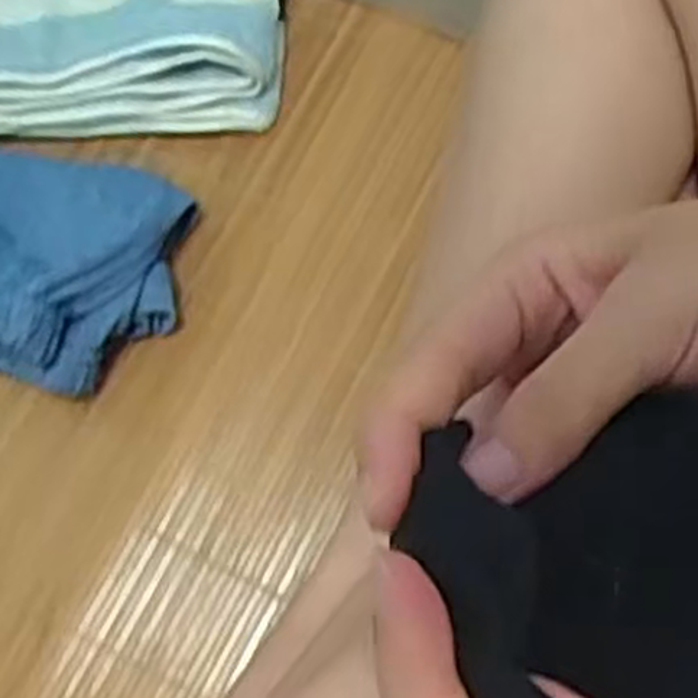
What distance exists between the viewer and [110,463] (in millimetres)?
513

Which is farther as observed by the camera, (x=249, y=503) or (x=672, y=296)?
(x=249, y=503)

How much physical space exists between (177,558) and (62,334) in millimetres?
111

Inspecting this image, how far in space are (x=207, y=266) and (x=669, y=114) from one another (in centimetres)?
23.1

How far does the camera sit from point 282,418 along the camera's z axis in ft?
1.722

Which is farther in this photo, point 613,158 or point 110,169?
point 110,169

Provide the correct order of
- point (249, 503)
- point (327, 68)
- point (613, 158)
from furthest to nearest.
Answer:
point (327, 68) → point (249, 503) → point (613, 158)

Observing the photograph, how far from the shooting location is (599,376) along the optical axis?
220 mm

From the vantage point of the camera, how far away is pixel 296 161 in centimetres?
55.6

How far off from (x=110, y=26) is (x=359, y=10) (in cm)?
12.3

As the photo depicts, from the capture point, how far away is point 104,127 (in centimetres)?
55.2

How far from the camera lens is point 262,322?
0.536m

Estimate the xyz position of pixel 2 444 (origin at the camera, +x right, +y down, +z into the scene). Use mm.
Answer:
(-156, 44, 516)

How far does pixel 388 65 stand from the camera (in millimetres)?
559

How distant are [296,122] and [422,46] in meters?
0.074

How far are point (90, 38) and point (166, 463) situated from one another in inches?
7.99

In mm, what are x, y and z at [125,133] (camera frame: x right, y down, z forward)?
(-108, -105, 555)

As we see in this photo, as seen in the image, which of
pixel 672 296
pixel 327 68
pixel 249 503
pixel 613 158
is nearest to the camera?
pixel 672 296

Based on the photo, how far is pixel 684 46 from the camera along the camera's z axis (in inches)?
17.11

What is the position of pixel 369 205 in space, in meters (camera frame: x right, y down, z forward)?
(0.011, -0.071, 0.550)

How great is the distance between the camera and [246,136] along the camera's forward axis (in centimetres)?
55.5

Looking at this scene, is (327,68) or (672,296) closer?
(672,296)

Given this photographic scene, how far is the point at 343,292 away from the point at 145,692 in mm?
205
